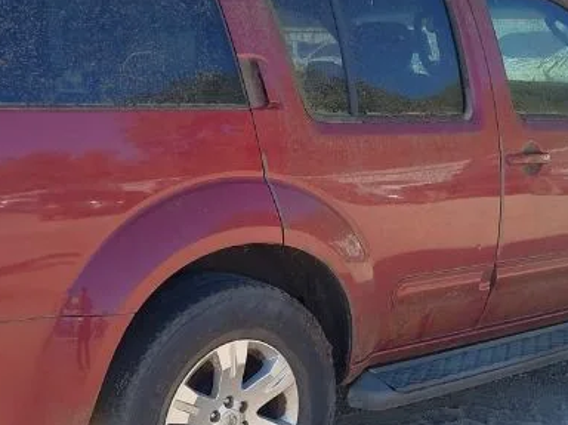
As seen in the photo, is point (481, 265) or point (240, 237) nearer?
point (240, 237)

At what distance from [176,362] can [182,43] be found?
98 centimetres

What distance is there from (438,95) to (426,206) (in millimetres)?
461

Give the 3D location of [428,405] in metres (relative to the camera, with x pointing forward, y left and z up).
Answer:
(4.49, -0.65, -0.87)

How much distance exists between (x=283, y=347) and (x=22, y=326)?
884mm

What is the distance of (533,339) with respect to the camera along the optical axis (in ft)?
13.6

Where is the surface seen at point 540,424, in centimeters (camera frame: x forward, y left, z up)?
(431, -111, -91)

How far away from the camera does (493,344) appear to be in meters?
4.04

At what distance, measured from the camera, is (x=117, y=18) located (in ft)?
9.63

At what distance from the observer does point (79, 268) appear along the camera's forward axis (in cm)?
272

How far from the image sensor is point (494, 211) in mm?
3830

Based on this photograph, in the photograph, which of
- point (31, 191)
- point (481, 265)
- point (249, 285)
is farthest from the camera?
point (481, 265)

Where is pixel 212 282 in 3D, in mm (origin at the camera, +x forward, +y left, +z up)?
(3052, 224, -216)

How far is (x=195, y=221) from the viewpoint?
291 cm

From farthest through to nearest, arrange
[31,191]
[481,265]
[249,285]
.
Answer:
[481,265]
[249,285]
[31,191]

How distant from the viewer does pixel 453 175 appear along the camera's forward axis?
3684 millimetres

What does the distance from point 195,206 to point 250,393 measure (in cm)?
64

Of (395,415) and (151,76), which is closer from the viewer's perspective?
(151,76)

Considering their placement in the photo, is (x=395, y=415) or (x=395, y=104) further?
(x=395, y=415)

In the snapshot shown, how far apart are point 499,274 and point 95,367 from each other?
71.2 inches

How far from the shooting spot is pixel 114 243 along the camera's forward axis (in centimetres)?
278

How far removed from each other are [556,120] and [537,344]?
3.04ft

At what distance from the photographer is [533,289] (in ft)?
13.5
